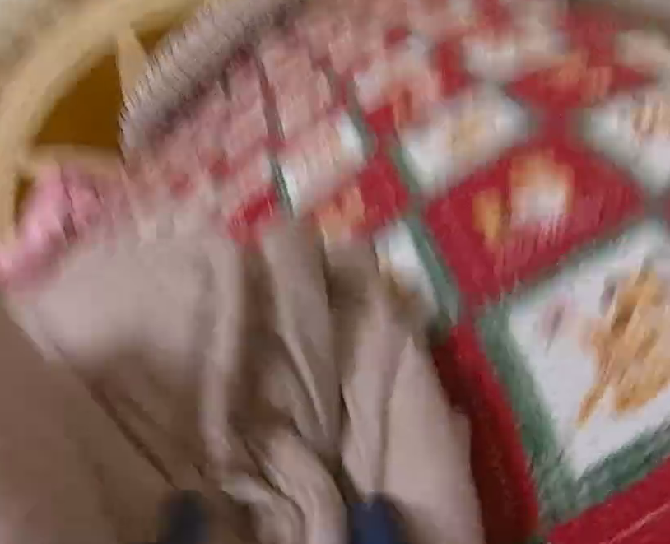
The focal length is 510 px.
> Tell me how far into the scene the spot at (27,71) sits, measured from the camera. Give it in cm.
130.7 centimetres
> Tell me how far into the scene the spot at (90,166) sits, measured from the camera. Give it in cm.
152.7 centimetres
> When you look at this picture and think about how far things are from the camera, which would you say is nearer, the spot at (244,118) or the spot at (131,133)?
The spot at (244,118)
